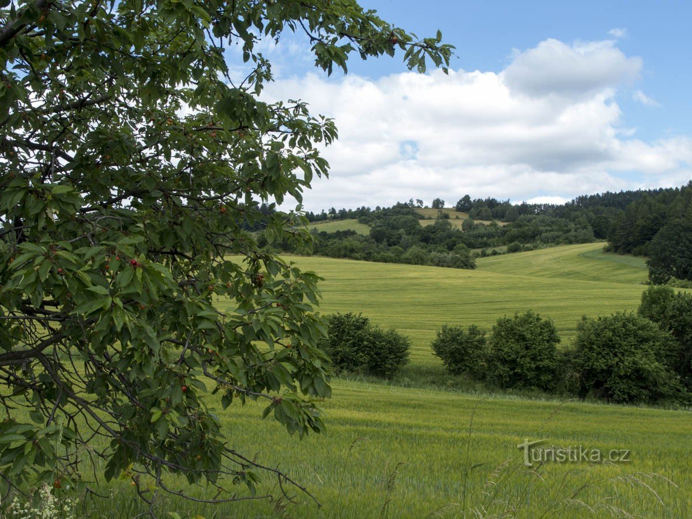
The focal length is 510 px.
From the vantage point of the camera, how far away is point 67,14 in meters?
3.39

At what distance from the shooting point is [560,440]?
9.91 m

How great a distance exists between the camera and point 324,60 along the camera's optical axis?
3.99m

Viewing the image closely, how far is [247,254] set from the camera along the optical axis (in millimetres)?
4285

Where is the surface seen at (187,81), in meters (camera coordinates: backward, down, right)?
(-4.08, -1.42, -1.26)

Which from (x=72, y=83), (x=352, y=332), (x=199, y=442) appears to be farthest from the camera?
(x=352, y=332)

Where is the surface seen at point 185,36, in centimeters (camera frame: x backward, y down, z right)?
(-434, -189, -136)

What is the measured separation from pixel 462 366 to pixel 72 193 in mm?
31717

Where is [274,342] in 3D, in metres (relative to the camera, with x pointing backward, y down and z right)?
(-3.32, 0.54, -0.47)

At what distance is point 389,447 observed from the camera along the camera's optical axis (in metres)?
8.84

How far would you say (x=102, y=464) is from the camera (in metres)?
7.70

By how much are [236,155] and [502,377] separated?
30257mm

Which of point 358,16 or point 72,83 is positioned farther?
point 72,83

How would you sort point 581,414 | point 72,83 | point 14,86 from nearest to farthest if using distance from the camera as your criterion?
point 14,86, point 72,83, point 581,414

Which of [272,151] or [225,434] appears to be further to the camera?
[225,434]

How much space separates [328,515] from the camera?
4.86 meters

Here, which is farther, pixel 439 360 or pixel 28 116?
pixel 439 360

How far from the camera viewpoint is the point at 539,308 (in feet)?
187

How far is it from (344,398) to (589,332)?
21629 millimetres

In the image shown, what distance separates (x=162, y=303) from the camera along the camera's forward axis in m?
3.25

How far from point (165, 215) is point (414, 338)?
1624 inches

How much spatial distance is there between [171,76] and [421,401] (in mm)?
16180

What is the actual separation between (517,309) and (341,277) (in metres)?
29.5
